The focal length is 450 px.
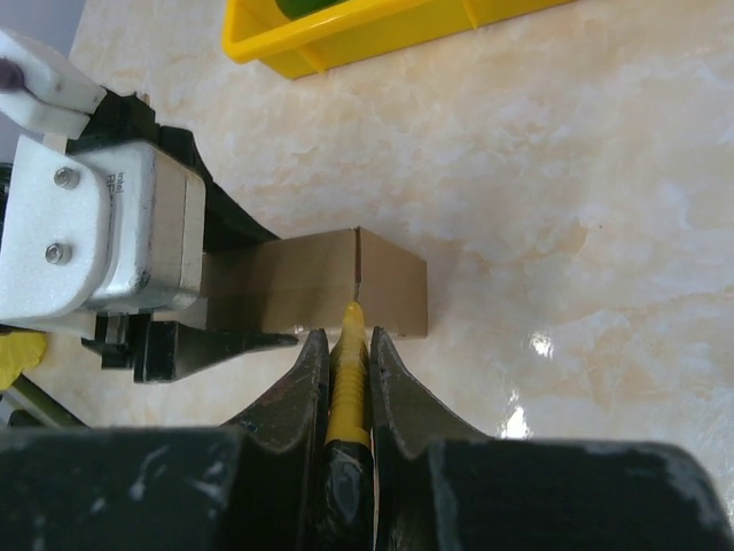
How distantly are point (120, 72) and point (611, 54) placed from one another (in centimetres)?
52.7

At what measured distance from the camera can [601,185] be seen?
25.4 centimetres

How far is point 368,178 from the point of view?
0.33 metres

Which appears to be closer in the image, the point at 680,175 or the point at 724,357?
the point at 724,357

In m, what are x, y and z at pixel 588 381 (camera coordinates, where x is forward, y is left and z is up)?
(0.242, -0.120, -0.055)

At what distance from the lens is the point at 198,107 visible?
446 mm

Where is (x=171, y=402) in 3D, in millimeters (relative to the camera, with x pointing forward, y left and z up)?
(399, 174, -110)

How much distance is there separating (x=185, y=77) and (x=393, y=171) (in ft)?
0.94

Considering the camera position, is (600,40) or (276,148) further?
(276,148)

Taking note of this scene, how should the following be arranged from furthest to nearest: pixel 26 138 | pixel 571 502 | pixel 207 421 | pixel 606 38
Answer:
pixel 207 421, pixel 606 38, pixel 26 138, pixel 571 502

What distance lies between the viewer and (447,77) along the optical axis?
0.31 m

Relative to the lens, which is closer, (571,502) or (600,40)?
(571,502)

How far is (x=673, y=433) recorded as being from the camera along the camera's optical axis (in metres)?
0.22

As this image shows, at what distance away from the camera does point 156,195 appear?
0.379 feet

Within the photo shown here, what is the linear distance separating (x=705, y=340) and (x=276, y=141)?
330 mm

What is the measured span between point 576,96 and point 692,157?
7.3 cm

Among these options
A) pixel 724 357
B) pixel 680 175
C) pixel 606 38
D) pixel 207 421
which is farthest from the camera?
pixel 207 421

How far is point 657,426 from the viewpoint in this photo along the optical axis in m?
0.22

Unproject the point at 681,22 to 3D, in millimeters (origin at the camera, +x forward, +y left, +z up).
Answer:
(247, -175, 143)

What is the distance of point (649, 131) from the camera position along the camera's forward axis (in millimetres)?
247

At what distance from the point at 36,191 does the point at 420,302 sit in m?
0.21

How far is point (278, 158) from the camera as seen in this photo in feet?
1.25

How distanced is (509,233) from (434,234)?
4.9 cm
